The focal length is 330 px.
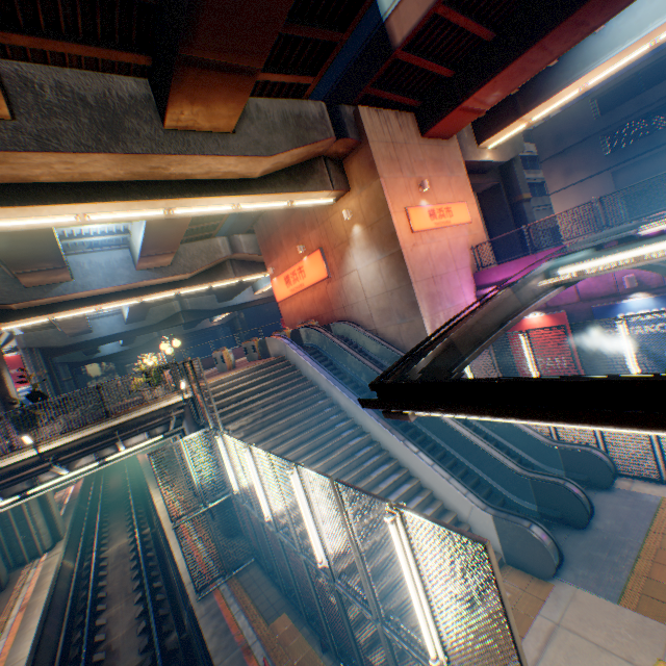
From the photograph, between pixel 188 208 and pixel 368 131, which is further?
pixel 368 131

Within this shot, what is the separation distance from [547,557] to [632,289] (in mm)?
9618

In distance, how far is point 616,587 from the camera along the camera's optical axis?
6965 mm

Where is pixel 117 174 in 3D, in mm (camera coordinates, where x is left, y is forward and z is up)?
(6251, 9641, 4594)

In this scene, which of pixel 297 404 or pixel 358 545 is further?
pixel 297 404

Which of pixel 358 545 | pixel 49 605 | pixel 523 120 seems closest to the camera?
pixel 358 545

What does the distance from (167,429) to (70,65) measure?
12.4 metres

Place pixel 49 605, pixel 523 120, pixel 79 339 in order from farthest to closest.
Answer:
pixel 79 339 > pixel 523 120 > pixel 49 605

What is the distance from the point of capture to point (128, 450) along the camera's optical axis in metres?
13.3

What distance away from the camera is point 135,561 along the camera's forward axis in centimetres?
1605

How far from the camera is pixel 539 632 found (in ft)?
21.7

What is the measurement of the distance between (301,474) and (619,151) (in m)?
34.6

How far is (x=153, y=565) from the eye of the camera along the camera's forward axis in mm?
15398

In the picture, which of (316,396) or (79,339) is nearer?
(316,396)

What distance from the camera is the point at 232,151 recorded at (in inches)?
419

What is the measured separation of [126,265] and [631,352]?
80.5ft

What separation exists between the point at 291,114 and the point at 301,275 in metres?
9.10

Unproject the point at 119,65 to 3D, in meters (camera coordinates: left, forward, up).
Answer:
(5.72, 8.91, 7.17)

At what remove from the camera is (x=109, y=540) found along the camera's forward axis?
1945cm

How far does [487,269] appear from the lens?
15.5 m

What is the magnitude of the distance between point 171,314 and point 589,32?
43.2 metres

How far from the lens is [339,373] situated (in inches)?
602

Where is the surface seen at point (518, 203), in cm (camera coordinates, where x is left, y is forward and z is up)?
(-1246, 2234, 869)
